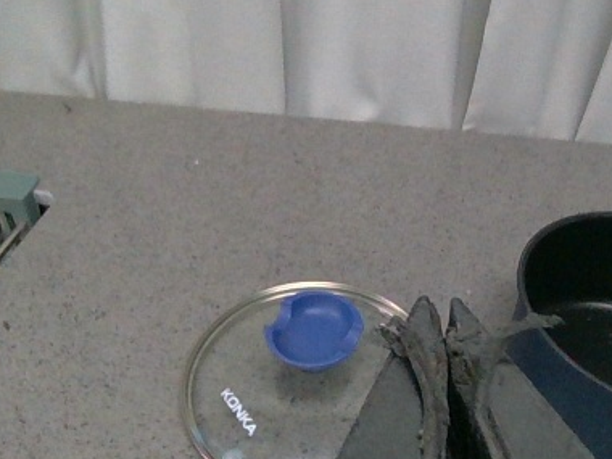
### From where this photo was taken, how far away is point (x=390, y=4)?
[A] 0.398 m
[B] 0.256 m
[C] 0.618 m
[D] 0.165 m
[C]

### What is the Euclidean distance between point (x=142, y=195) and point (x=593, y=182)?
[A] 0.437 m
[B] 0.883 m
[A]

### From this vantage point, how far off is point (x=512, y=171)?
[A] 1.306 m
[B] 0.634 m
[B]

